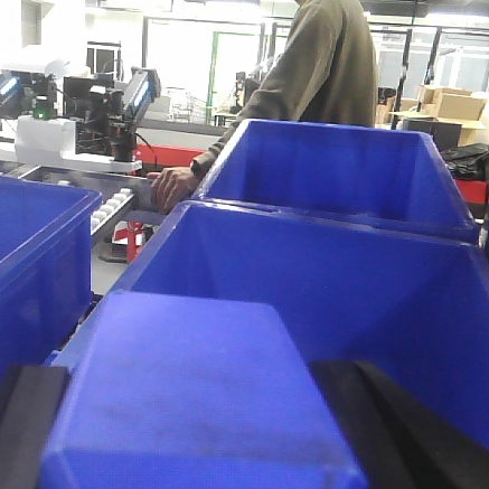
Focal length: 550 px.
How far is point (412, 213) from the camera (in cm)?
97.2
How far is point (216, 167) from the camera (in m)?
0.846
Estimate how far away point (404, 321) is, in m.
0.676
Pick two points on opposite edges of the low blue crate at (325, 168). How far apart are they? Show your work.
True span ≈ 35.6 cm
Endpoints: (222, 152), (457, 189)
Span in the image = √((457 − 222)² + (189 − 152)²) = 238 px
